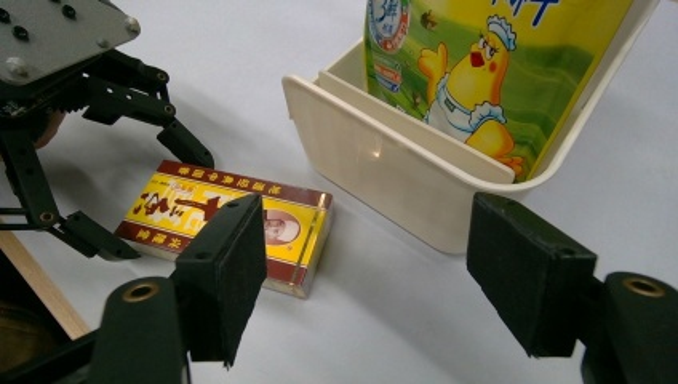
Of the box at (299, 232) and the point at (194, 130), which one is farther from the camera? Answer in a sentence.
For the point at (194, 130) versus the box at (299, 232), the deeper object is the point at (194, 130).

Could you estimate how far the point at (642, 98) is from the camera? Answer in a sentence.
The distance between the lens and the point at (642, 98) is 26.6 cm.

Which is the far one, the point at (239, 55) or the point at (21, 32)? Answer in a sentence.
Measured from the camera, the farther of the point at (239, 55) and the point at (21, 32) is the point at (239, 55).

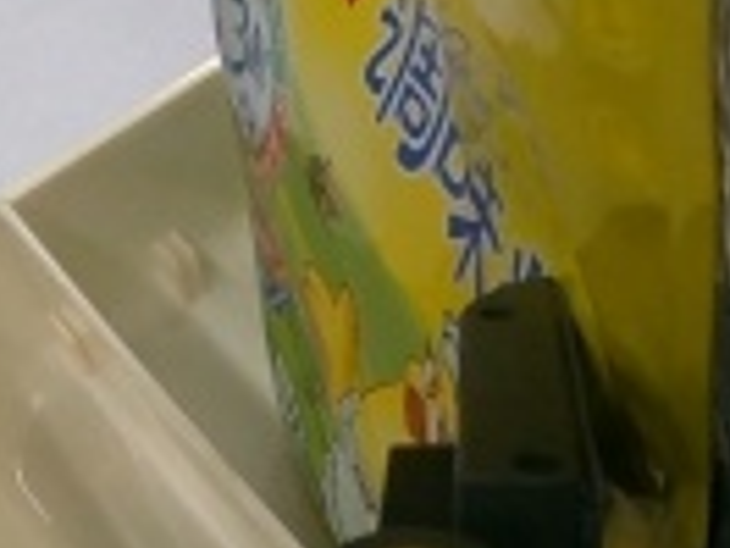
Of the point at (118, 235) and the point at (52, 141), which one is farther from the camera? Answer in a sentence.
For the point at (52, 141) versus the point at (118, 235), the deeper object is the point at (52, 141).

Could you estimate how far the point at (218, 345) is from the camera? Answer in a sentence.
The distance between the lens and the point at (218, 345) is 25.5 cm.

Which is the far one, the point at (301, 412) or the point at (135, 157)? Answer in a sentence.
Measured from the camera, the farther of the point at (301, 412) and the point at (135, 157) is the point at (135, 157).

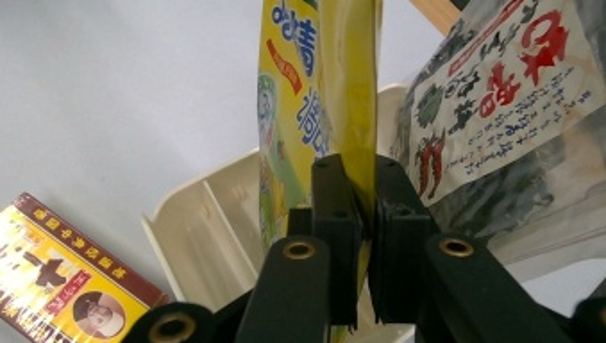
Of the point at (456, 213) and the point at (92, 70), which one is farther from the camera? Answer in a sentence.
For the point at (92, 70) versus the point at (456, 213), the deeper object is the point at (92, 70).

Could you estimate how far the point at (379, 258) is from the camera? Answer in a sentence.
The distance between the lens and the point at (379, 258) is 7.9 cm.

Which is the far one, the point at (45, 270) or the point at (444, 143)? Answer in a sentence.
Measured from the camera, the farther of the point at (45, 270) and the point at (444, 143) is the point at (45, 270).

